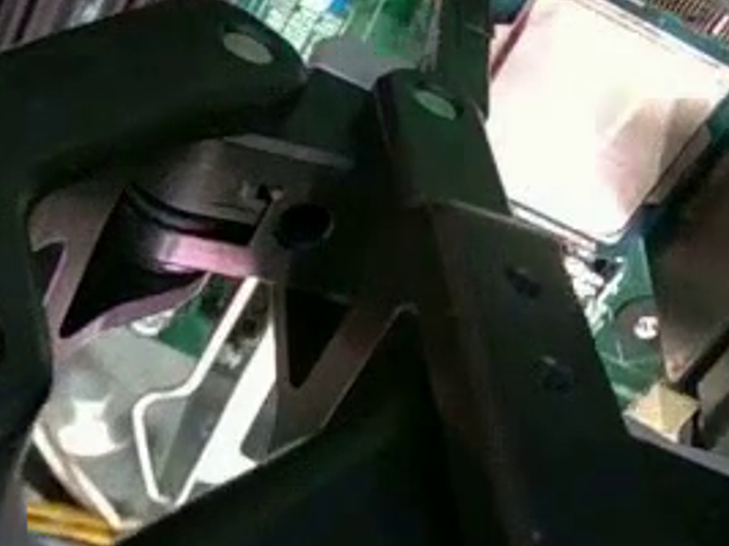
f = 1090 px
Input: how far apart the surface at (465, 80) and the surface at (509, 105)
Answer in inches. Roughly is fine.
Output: Around 1 inch, point to point.
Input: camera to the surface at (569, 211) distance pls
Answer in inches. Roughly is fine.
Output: Looks like 6 inches.
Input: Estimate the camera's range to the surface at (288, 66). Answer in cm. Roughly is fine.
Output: The camera is 11 centimetres from the surface at (288, 66).
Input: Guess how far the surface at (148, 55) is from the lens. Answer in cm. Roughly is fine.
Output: 10 centimetres.
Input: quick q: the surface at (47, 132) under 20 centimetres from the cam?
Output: Yes.
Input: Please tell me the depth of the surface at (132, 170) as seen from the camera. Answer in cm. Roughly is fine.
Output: The camera is 10 centimetres from the surface at (132, 170).
